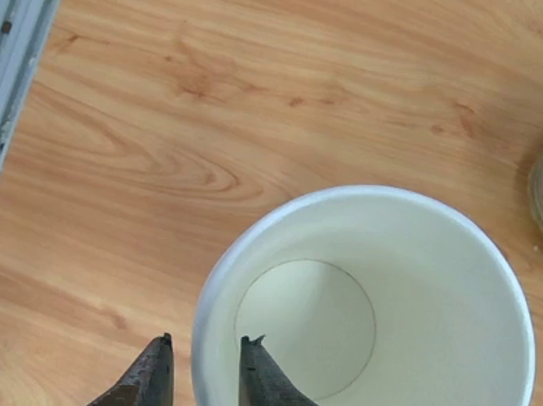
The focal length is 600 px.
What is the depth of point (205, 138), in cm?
40.5
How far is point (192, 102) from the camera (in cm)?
40.6
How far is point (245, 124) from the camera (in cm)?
40.4
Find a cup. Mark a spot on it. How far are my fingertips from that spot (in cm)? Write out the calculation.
Where the fingertips would meet: at (205, 350), depth ≈ 14.9 cm
Cup: at (373, 285), depth ≈ 22.8 cm
Ahead = object depth - fingertip depth = 22.8 - 14.9 = 7.9 cm
Right of the fingertips ≈ 6.4 cm
Down from the fingertips ≈ -1.6 cm
Straight-line distance = √(ahead² + right² + down²) = √(7.9² + 6.4² + (-1.6)²) = 10.3 cm
